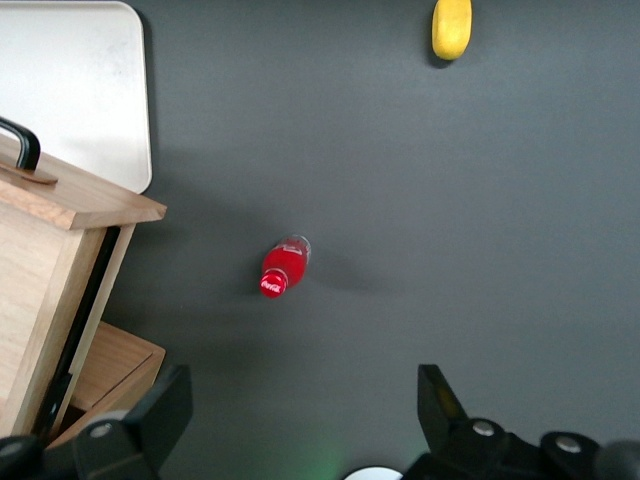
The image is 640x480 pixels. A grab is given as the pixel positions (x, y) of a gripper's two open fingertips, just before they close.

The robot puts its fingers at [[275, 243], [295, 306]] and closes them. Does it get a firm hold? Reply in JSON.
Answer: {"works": true}

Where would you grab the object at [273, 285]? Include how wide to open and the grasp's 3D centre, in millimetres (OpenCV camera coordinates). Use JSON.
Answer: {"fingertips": [[271, 248], [284, 306]], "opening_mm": 63, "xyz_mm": [-48, 39, 402]}

